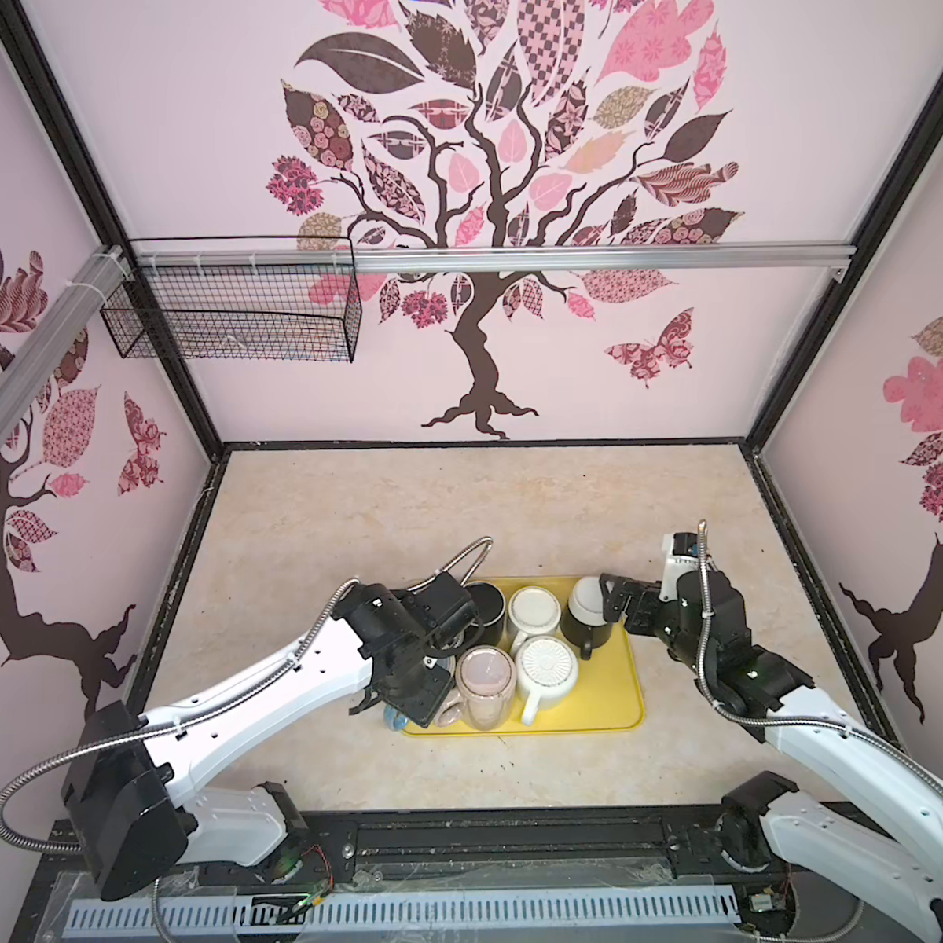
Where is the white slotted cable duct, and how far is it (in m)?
(658, 901), 0.719 m
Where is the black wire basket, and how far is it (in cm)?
(177, 296), 96.6 cm
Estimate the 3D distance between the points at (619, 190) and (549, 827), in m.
0.943
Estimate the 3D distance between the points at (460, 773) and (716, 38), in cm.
104.8
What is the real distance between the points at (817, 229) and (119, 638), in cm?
133.6
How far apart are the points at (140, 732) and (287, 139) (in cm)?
79.2
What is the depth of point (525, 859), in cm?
74.7
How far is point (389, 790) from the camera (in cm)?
80.6
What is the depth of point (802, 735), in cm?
53.7
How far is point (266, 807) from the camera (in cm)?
62.5
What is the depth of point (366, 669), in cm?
50.5
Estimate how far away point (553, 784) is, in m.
0.810
